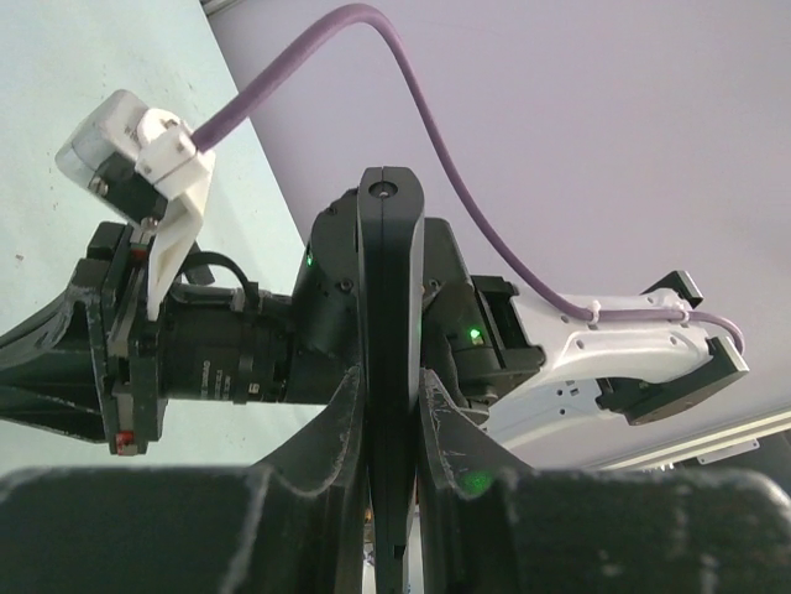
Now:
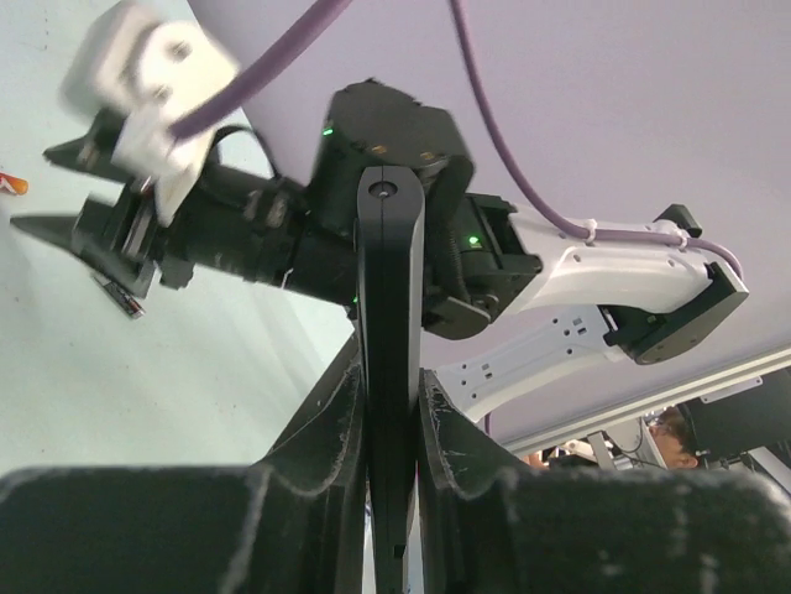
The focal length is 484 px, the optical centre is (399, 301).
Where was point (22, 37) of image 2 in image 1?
[87, 85]
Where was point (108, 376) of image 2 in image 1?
hidden
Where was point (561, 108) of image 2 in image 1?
[569, 169]
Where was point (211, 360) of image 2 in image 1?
hidden
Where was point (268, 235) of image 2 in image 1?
moved
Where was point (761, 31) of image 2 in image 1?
[755, 112]
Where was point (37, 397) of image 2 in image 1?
hidden
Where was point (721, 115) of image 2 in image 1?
[719, 185]
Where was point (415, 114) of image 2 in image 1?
moved
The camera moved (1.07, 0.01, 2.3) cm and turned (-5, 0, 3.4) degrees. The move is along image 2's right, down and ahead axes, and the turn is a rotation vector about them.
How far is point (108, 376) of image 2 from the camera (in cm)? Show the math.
Match in image 1: hidden, so can't triangulate
Depth by eye ≈ 32.1 cm
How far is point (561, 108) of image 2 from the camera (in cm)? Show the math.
Match in image 1: (569, 169)
Lens distortion: small
Without the rotation = (569, 169) rotated by (5, 0, -3.4) degrees = (564, 112)
Disparity in y = 112 - 108 = 4 px, too small to triangulate
Depth by eye ≈ 73.7 cm
